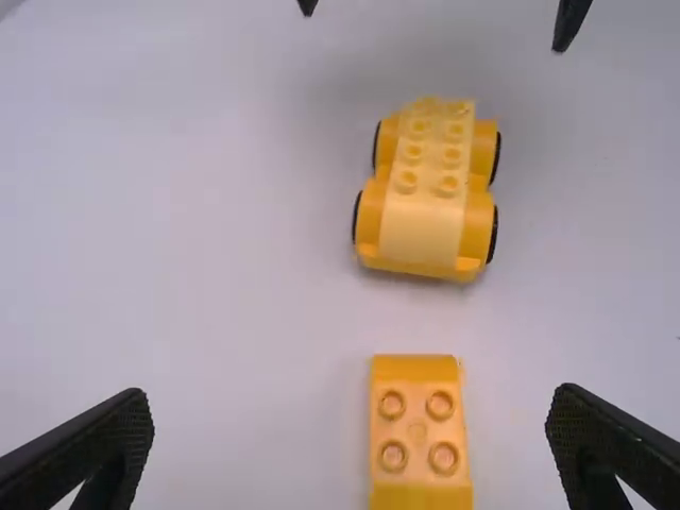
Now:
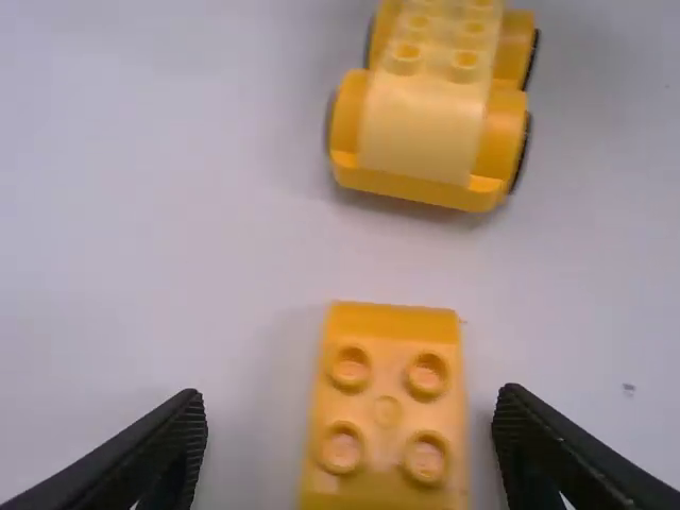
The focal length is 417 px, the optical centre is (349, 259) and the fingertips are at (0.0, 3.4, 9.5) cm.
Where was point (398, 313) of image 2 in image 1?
[417, 363]
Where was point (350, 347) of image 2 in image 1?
[389, 390]
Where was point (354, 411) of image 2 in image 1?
[397, 431]
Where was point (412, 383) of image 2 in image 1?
[431, 410]
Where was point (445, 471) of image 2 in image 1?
[457, 464]
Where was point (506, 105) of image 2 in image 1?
[479, 204]
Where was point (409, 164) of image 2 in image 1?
[414, 254]
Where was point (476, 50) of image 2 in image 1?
[455, 171]
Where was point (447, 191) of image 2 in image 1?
[442, 270]
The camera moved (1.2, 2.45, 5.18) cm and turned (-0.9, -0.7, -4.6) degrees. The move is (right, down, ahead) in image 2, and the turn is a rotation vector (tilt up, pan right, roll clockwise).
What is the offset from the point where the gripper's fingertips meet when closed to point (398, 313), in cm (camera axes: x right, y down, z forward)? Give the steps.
Match in image 1: (417, 363)
Lens distortion: small
With the camera's turn undone = (417, 363) rotated by (0.9, 0.7, 4.6) degrees = (414, 362)
Disparity in y = 362 - 313 = 49 px
Pixels from centre = 362 - 259 = 103 px
Depth = (focal length * move down - pixels from centre * move ahead) / disparity = (417 * 2.45 - 103 * 5.18) / 49 = (1021.65 - 533.54) / 49 = 488.11 / 49 = 10.0 cm
Right of the camera = (x - centre x) * depth / focal length = (398 - 349) * 10.0 / 417 = 1.2 cm
Down from the camera = (y - centre y) * depth / focal length = (313 - 259) * 10.0 / 417 = 1.3 cm
From the fingertips = (right, down, depth) - fingertips = (1.2, 1.3, 10.0) - (0.0, 3.4, 9.5) = (1.2, -2.1, 0.5) cm
Is that point where the fingertips would close? maybe
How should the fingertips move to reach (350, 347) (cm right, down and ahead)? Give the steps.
Match in image 1: (389, 390)
Lens distortion: small
With the camera's turn undone = (389, 390) rotated by (0.9, 0.7, 4.6) degrees = (384, 386)
Disparity in y = 386 - 347 = 39 px
Pixels from centre = 386 - 259 = 127 px
Depth = (focal length * move down - pixels from centre * move ahead) / disparity = (417 * 2.45 - 127 * 5.18) / 39 = (1021.65 - 657.86) / 39 = 363.79 / 39 = 9.3 cm
Right of the camera = (x - centre x) * depth / focal length = (350 - 349) * 9.3 / 417 = 0.0 cm
Down from the camera = (y - centre y) * depth / focal length = (347 - 259) * 9.3 / 417 = 2.0 cm
From the fingertips = (right, down, depth) - fingertips = (0.0, 2.0, 9.3) - (0.0, 3.4, 9.5) = (0.0, -1.4, -0.2) cm
Is that point where the fingertips would close? maybe
